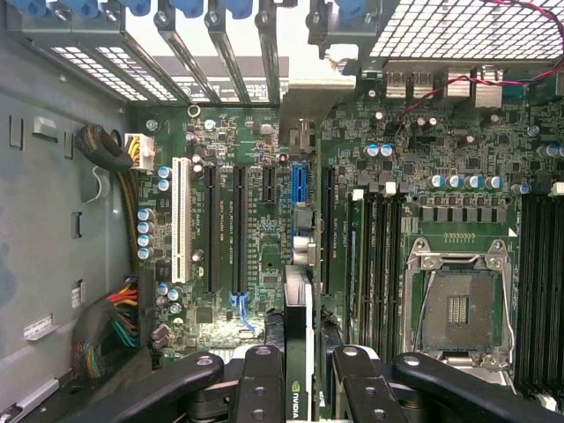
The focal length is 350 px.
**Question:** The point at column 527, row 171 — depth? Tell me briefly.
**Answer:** About 24.4 centimetres from the camera.

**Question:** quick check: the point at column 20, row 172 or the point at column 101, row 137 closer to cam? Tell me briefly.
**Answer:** I'd say the point at column 20, row 172.

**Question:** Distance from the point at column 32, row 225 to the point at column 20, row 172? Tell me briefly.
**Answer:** It comes to 2.5 centimetres.

